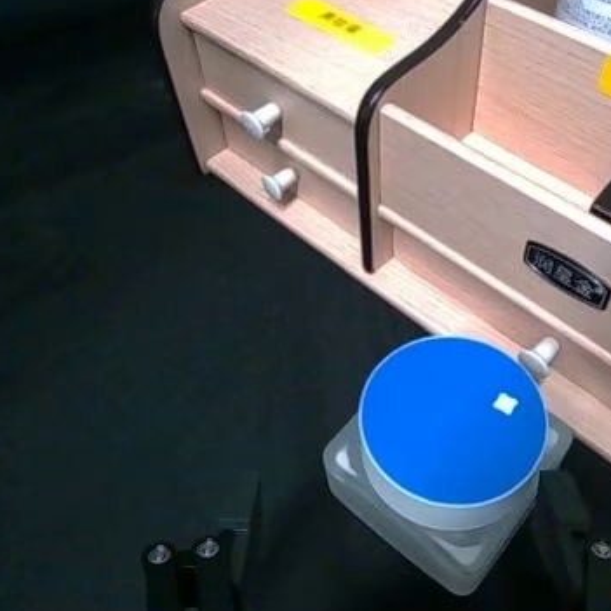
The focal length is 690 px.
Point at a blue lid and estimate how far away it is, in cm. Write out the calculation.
Location: (451, 416)
Opposite edges: (359, 422), (547, 422)
Size in the image = 547 - 359 = 188 px
Real size ~ 5.3 cm
Distance = focal length * real size / size in the image = 690 * 5.3 / 188 = 19.5 cm
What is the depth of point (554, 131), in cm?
25.2
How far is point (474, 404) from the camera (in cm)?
19.7
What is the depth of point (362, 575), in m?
0.220
